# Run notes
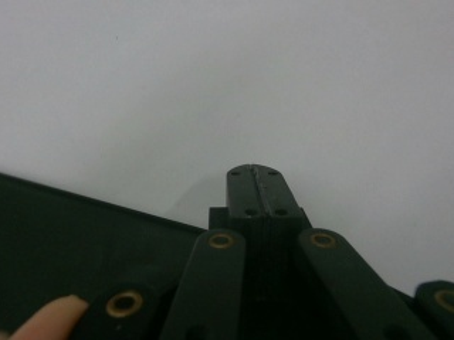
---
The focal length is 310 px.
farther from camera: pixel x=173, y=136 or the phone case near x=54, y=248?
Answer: Comparing pixel x=173, y=136 with the phone case near x=54, y=248, the object at greater depth is pixel x=173, y=136.
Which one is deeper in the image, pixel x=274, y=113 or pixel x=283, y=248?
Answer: Checking pixel x=283, y=248 against pixel x=274, y=113, the farther from the camera turns out to be pixel x=274, y=113.
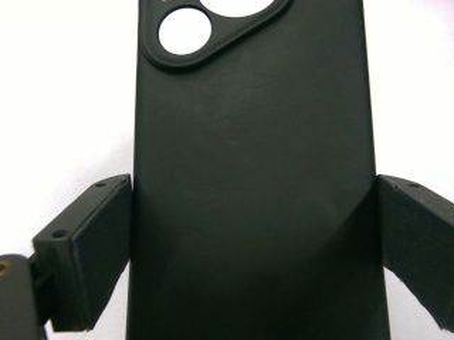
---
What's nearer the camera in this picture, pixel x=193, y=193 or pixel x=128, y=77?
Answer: Of pixel x=193, y=193 and pixel x=128, y=77, the camera is closer to pixel x=193, y=193.
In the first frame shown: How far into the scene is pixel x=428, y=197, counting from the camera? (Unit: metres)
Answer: Measured from the camera, pixel x=428, y=197 is 0.113 metres away.
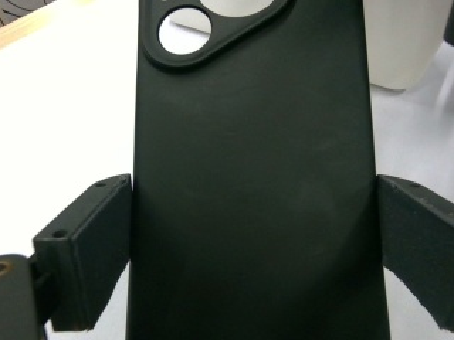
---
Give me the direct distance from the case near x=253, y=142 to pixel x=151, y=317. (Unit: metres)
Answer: The case near x=253, y=142 and pixel x=151, y=317 are 0.056 metres apart.
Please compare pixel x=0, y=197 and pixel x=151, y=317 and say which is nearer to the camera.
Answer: For pixel x=0, y=197 versus pixel x=151, y=317, closer to the camera is pixel x=151, y=317.
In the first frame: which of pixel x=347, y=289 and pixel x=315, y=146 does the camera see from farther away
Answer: Given pixel x=347, y=289 and pixel x=315, y=146, the farther one from the lens is pixel x=315, y=146.
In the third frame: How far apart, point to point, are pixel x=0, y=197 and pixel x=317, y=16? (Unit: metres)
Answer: The estimated distance from pixel x=317, y=16 to pixel x=0, y=197 is 0.225 metres.
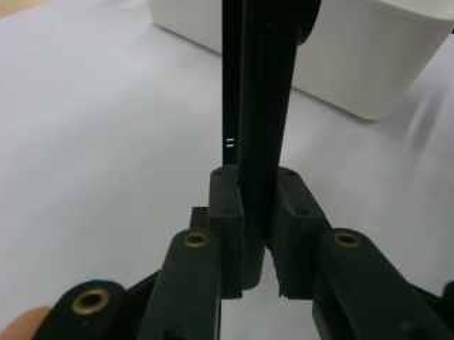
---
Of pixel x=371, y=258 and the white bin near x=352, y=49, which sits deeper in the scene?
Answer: Between the white bin near x=352, y=49 and pixel x=371, y=258, the one that lies farther from the camera is the white bin near x=352, y=49.
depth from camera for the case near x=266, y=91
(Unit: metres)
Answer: In this image, the depth of the case near x=266, y=91 is roughly 0.074 metres.
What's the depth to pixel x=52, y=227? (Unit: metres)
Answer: Relative to the camera, pixel x=52, y=227 sits at a depth of 0.185 metres.
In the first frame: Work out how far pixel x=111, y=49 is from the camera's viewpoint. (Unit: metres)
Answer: The distance from the camera to pixel x=111, y=49 is 0.158 metres.
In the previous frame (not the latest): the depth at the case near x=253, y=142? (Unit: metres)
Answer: From the lens, the case near x=253, y=142 is about 0.087 metres away.
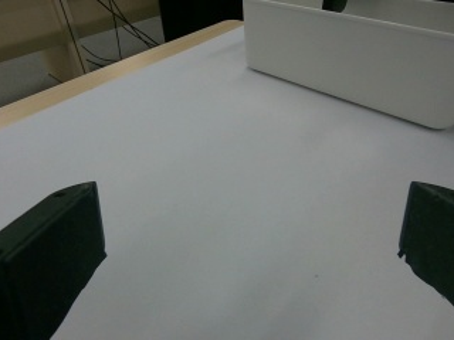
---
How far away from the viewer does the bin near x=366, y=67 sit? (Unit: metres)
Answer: The bin near x=366, y=67 has a depth from the camera of 0.324 metres.
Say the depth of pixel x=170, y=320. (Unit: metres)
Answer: Relative to the camera, pixel x=170, y=320 sits at a depth of 0.183 metres.
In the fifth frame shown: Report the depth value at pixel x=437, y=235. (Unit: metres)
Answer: Relative to the camera, pixel x=437, y=235 sits at a depth of 0.078 metres.
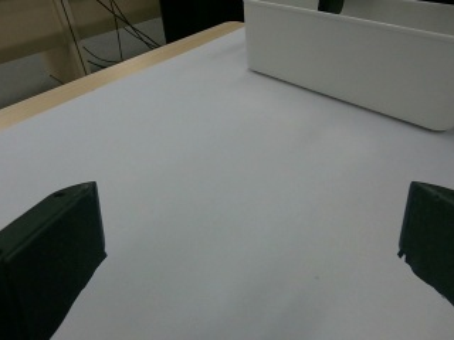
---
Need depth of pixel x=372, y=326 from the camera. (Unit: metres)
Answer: From the lens, pixel x=372, y=326 is about 0.180 metres away.
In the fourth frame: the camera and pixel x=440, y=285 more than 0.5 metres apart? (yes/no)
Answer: No
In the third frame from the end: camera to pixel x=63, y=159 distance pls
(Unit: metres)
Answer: Pixel x=63, y=159 is at a depth of 0.218 metres.
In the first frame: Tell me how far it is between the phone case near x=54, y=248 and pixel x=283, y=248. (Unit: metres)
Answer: The real-world distance between the phone case near x=54, y=248 and pixel x=283, y=248 is approximately 0.074 metres.
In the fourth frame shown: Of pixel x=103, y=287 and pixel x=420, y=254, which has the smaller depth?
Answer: The nearer to the camera, of pixel x=103, y=287 and pixel x=420, y=254, is pixel x=103, y=287.
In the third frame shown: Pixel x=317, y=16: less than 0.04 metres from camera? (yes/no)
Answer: No
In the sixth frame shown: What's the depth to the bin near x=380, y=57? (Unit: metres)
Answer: The estimated depth of the bin near x=380, y=57 from the camera is 0.310 metres.
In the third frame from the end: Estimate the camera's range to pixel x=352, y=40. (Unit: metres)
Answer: The depth of pixel x=352, y=40 is 0.227 metres.
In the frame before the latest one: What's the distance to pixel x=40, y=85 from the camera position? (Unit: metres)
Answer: Pixel x=40, y=85 has a depth from the camera of 1.886 metres.
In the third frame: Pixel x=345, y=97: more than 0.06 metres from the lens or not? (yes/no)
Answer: Yes
